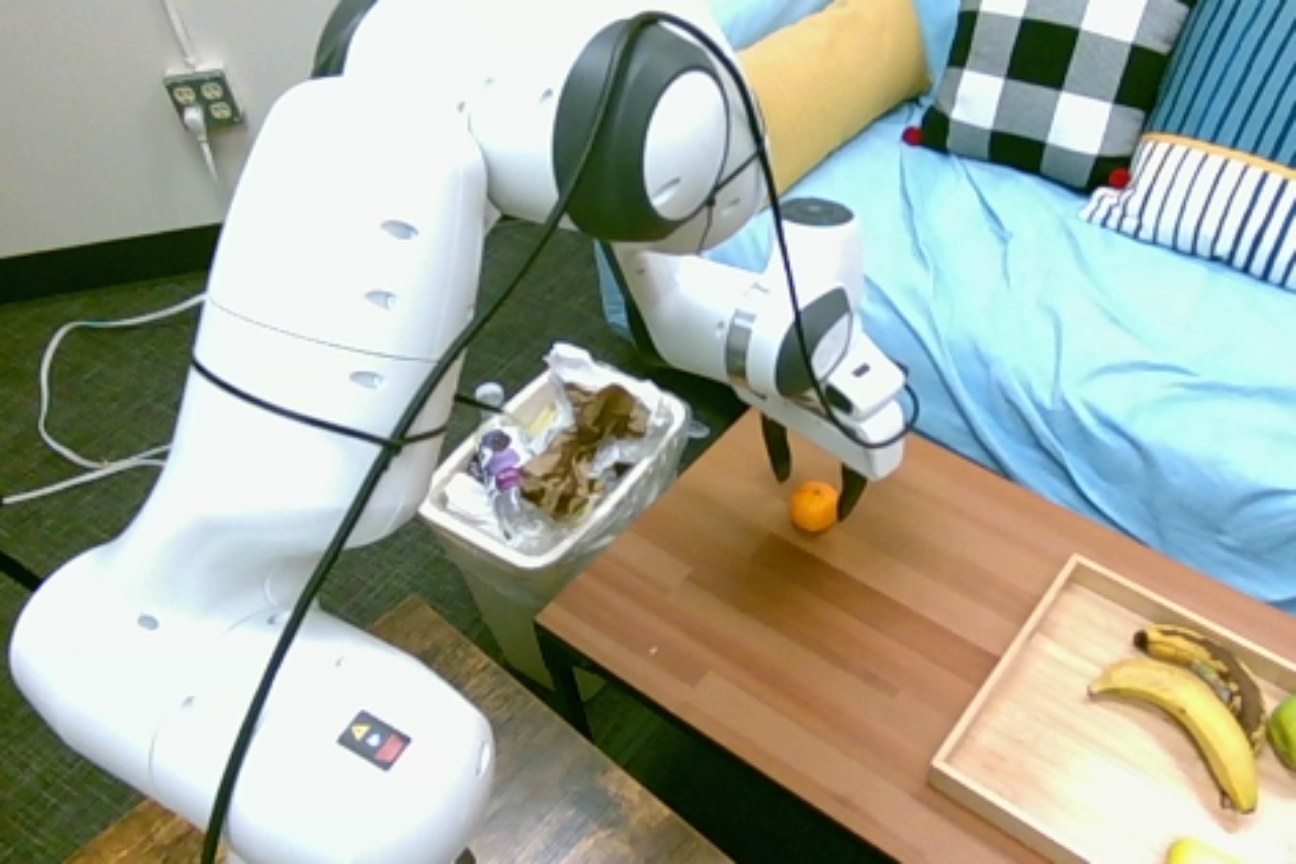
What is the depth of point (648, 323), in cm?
92.1
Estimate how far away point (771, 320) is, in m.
0.899
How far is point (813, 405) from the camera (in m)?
1.081
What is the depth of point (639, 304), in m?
0.895
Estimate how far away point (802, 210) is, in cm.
94.7
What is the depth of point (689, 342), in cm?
92.5
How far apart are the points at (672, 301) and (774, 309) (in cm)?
8.4
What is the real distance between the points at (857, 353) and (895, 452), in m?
0.104
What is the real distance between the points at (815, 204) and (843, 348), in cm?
12.9
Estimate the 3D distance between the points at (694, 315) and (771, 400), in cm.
22.3
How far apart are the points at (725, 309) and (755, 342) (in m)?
0.039
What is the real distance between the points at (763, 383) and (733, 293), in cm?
7.9
